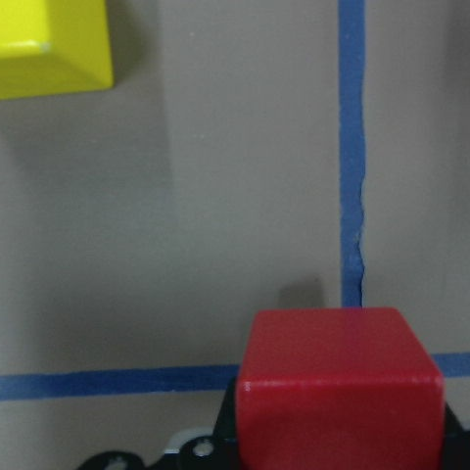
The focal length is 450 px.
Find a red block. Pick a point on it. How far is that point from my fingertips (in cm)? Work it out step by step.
Where the fingertips would meet: at (327, 399), depth ≈ 16.0 cm
Red block: at (341, 392), depth ≈ 11.0 cm
Ahead = object depth − fingertip depth = 11.0 − 16.0 = -5.0 cm
Right of the fingertips ≈ 0.0 cm
Down from the fingertips ≈ -2.0 cm
Distance = √(ahead² + right² + down²) = √((-5.0)² + 0.0² + (-2.0)²) = 5.4 cm
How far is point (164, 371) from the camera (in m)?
0.16
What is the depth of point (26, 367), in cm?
15.9
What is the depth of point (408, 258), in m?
0.16
